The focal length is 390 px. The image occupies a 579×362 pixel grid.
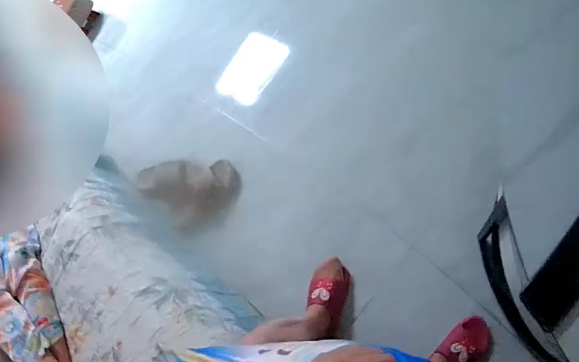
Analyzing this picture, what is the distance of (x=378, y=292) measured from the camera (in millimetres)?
931

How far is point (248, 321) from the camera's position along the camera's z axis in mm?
795

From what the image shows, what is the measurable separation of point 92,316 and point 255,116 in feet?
2.721

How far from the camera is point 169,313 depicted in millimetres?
699

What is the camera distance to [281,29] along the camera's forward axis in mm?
1459

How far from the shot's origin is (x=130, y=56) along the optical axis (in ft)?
5.919

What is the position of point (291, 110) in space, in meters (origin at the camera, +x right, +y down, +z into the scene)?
(0.011, -0.229, 1.243)

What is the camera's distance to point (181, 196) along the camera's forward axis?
119.5cm

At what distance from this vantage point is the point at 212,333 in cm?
70.1

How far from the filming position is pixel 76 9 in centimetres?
183.4

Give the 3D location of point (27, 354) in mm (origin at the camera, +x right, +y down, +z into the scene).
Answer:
(-584, 403, 668)

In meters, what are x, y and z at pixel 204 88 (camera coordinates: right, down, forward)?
(-0.335, -0.380, 1.515)

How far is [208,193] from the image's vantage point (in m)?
1.183
